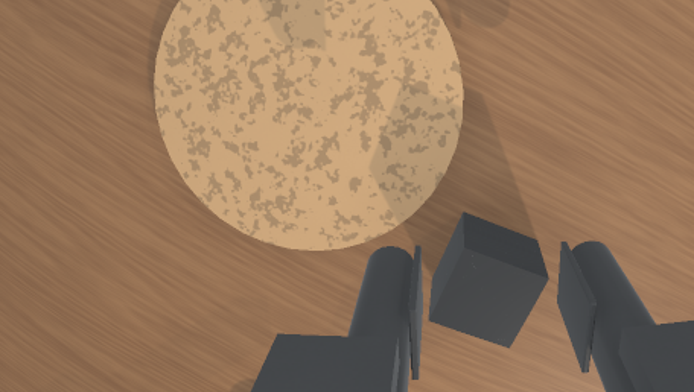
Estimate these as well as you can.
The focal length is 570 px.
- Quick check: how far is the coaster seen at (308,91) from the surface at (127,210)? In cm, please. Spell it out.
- Nine centimetres
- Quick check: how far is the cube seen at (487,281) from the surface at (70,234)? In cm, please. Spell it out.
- Seventeen centimetres
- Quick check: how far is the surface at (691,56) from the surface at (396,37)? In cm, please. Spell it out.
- Ten centimetres
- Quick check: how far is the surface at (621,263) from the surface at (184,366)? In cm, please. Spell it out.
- Eighteen centimetres
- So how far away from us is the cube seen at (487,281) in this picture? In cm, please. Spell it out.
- Sixteen centimetres
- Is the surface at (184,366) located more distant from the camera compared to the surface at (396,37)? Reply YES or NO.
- YES
